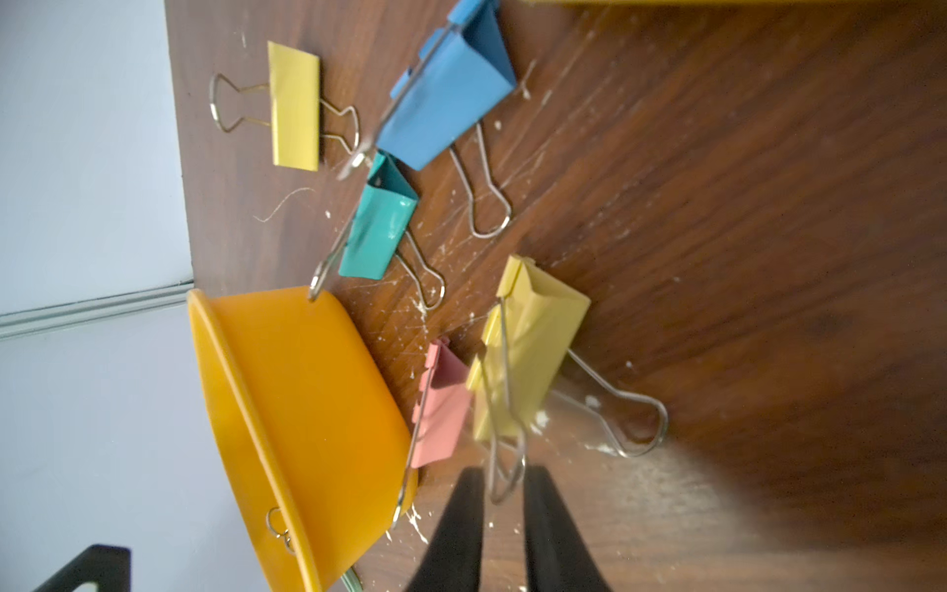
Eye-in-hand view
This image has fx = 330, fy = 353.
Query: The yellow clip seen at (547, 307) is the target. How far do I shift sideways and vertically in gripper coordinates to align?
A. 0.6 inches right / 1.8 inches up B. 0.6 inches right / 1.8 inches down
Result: A
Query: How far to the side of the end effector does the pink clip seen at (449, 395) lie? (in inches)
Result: 0.6 inches left
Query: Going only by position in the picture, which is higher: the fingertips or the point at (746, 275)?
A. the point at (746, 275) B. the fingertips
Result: A
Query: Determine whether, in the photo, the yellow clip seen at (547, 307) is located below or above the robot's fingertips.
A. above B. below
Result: A
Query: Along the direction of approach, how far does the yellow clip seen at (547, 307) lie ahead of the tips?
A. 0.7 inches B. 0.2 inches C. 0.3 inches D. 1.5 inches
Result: A
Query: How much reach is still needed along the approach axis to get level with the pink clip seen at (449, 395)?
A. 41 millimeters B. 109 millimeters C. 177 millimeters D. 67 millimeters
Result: A
